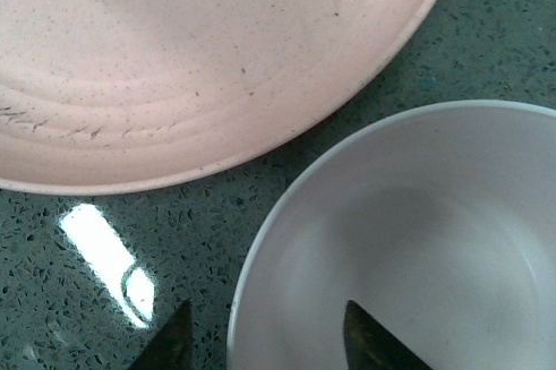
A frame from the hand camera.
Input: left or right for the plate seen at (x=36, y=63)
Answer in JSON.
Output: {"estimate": "left"}
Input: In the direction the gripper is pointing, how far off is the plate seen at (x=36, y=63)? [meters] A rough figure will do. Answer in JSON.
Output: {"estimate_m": 0.08}
